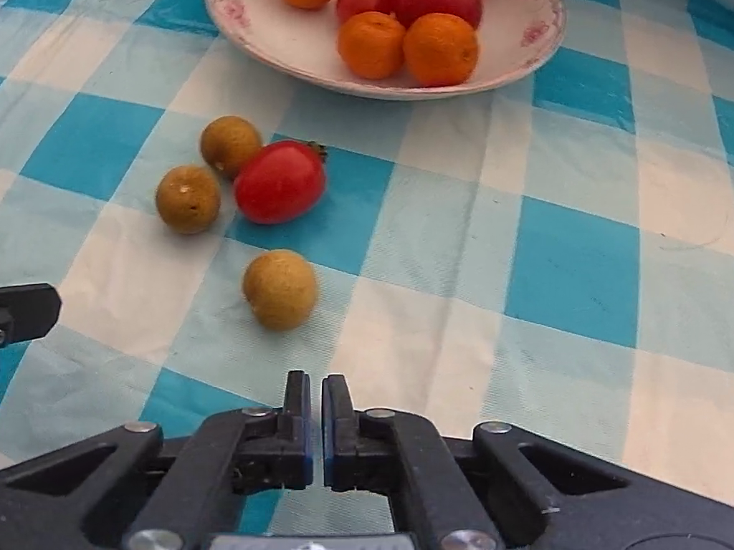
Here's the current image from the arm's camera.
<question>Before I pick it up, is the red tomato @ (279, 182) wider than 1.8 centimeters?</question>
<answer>Yes.</answer>
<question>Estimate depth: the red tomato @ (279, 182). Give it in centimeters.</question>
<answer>~19.7 centimeters.</answer>
